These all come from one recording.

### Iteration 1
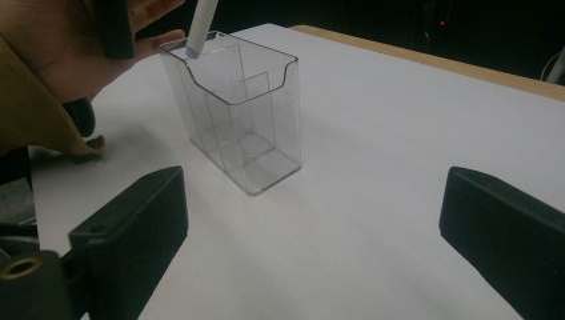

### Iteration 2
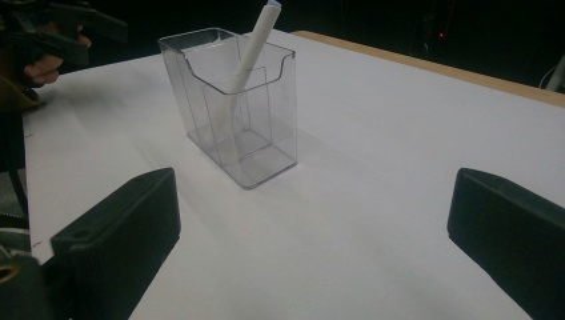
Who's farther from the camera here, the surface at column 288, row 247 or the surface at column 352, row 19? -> surface at column 352, row 19
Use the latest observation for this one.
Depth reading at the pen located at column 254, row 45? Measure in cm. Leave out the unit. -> 23.7
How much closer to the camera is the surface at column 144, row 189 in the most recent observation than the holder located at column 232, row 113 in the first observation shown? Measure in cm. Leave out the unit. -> 11.4
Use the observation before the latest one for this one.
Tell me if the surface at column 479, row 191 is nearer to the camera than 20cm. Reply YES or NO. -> YES.
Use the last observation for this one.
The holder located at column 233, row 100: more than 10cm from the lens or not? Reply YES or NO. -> YES.
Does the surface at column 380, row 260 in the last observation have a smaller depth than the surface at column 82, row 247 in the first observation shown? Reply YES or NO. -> NO.
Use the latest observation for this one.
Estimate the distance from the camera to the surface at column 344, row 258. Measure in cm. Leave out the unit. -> 18.9
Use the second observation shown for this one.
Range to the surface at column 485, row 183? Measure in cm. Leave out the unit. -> 7.3
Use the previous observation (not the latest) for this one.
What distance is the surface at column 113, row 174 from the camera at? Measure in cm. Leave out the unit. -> 28.1
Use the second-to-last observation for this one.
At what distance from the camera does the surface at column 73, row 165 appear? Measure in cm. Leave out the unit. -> 29.5
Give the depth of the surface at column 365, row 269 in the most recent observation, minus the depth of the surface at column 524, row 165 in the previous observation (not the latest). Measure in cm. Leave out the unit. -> -7.3
